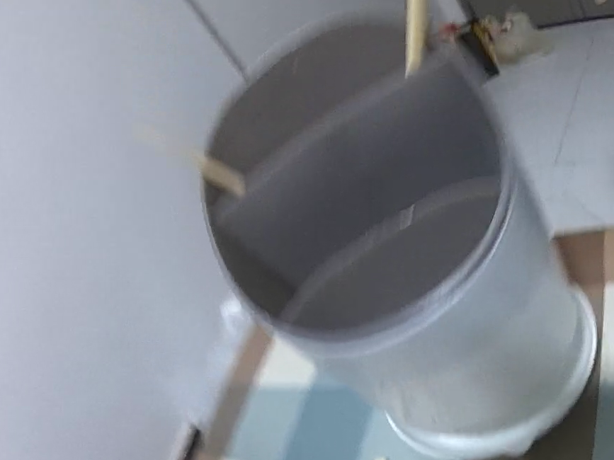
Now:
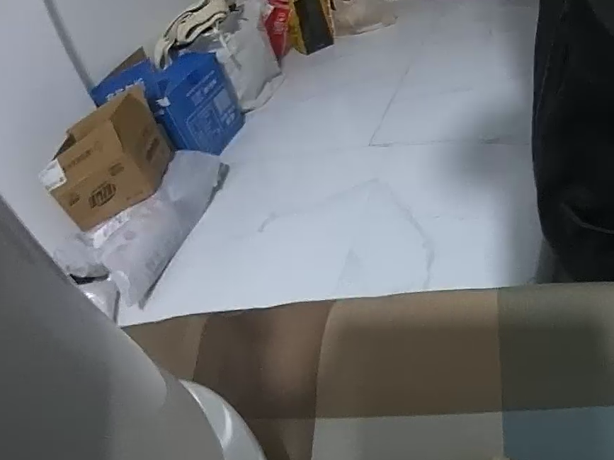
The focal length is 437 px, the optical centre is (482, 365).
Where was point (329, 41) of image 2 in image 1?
[495, 72]
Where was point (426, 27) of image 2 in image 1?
[582, 53]
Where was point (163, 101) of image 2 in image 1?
hidden
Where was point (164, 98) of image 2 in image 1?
hidden
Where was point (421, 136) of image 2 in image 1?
[602, 154]
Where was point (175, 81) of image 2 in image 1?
hidden
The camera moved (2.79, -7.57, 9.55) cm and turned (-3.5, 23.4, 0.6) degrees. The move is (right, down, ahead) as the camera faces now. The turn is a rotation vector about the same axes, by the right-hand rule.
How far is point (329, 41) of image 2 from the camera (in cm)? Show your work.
In image 1: (495, 72)
Lens distortion: too large to triangulate
Depth ≈ 122.3 cm
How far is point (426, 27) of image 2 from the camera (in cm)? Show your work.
In image 1: (582, 53)
Lens distortion: too large to triangulate
Depth ≈ 125.4 cm
